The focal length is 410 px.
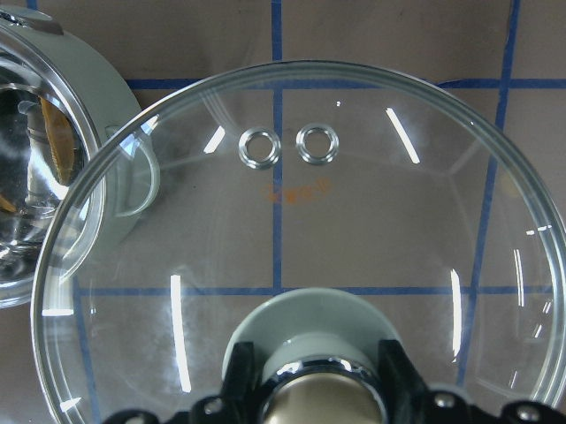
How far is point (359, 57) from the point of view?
41.8cm

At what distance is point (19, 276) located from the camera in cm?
37.8

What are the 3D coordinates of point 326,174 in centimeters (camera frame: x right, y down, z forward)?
(4.2, -3.8, 44.3)

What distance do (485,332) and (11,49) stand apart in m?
0.538

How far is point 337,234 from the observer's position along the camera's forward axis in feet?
1.547

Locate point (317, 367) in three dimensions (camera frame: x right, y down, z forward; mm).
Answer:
(9, 49, 127)

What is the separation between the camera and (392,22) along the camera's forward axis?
1.335ft

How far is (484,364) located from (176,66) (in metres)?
0.477

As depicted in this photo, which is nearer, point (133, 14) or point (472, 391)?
point (133, 14)

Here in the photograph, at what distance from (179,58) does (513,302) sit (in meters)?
0.456

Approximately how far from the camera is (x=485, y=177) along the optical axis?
43.4 centimetres

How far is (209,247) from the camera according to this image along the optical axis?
442 millimetres

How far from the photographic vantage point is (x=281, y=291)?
0.485 m

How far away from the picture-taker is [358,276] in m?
0.488

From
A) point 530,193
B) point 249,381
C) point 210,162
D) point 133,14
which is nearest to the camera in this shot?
point 249,381

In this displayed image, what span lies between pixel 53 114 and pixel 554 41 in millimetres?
499

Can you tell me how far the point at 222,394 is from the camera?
115mm

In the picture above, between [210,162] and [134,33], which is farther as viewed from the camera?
[134,33]

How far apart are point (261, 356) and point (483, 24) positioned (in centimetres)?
40.8

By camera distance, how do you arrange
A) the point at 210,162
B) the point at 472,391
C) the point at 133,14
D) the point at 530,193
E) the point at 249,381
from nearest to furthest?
the point at 249,381 → the point at 530,193 → the point at 210,162 → the point at 133,14 → the point at 472,391

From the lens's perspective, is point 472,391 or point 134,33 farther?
point 472,391

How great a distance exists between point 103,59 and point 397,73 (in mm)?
307

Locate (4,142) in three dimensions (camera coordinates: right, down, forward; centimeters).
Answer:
(-27.8, -6.5, 39.8)
